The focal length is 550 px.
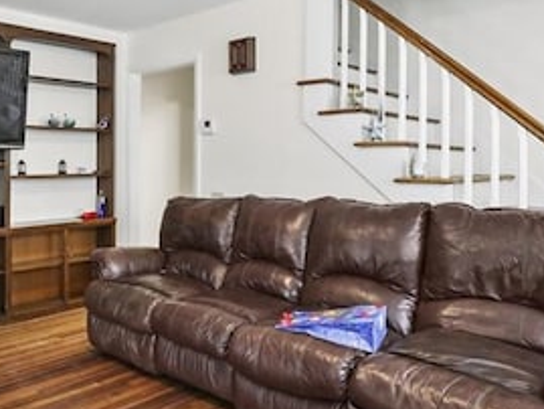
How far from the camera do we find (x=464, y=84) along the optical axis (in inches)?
131

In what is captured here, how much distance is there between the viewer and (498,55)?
172 inches

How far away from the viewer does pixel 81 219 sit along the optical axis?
181 inches

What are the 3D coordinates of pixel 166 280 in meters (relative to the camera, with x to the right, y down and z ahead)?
(-0.67, 0.46, 3.37)

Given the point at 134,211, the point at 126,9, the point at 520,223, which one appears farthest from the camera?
the point at 134,211

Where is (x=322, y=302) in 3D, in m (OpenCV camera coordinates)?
(0.23, 0.50, 2.99)

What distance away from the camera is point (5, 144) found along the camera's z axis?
3885 millimetres

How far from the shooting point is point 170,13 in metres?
4.44

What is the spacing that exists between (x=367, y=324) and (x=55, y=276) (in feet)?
10.0

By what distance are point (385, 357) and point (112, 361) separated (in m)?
1.76

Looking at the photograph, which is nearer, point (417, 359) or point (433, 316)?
point (417, 359)

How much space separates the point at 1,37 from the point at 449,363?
3745 mm

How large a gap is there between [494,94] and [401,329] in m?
1.34

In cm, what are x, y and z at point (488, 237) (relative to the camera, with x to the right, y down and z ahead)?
(92, 14, 272)

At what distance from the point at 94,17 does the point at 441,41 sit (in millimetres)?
2801

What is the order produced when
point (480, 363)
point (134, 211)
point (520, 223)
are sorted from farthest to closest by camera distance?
point (134, 211) > point (520, 223) > point (480, 363)

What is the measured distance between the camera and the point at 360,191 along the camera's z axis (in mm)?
3773

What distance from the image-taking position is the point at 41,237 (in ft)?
14.6

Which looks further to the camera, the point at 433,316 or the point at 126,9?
the point at 126,9

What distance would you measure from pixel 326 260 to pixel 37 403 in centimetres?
166

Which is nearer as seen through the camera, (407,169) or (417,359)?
(417,359)

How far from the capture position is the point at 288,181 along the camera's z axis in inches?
161

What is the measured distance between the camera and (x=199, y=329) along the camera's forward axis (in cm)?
274
